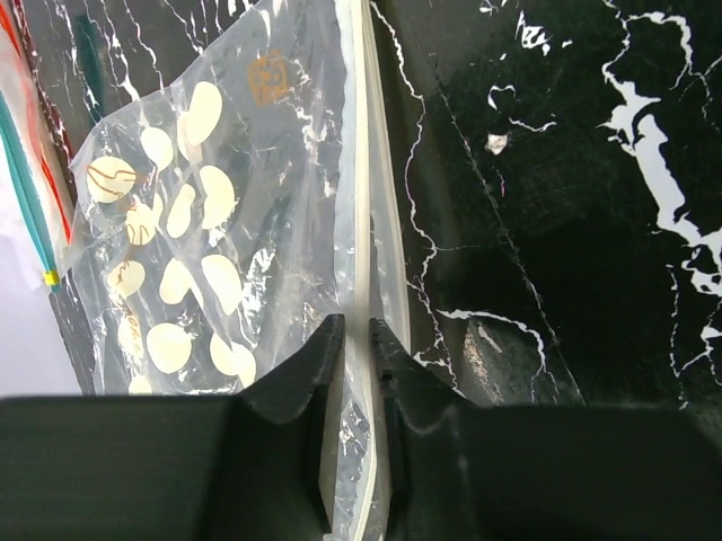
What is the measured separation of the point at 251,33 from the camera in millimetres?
199

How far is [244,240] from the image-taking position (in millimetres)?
231

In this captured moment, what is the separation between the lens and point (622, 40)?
0.109 metres

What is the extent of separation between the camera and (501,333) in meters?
0.148

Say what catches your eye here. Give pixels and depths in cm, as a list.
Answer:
- pale zipper (362,204): 16.7 cm
- dotted bag (225,192): 23.4 cm

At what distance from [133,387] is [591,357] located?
386 millimetres

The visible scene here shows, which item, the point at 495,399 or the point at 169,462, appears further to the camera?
the point at 495,399

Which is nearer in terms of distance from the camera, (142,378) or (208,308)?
(208,308)

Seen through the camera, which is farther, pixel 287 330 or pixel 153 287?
pixel 153 287

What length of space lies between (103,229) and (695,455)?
1.356 feet

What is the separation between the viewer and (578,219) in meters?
0.125

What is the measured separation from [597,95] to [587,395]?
86 mm

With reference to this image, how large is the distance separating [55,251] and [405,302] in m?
0.405

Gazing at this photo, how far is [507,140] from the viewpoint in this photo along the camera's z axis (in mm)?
133

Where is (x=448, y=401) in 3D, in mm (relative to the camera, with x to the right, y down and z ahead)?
(16, 24, 83)

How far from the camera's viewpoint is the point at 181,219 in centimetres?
27.1

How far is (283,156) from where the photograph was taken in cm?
19.9

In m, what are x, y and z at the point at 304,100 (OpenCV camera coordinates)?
(-0.025, -0.073, 0.185)
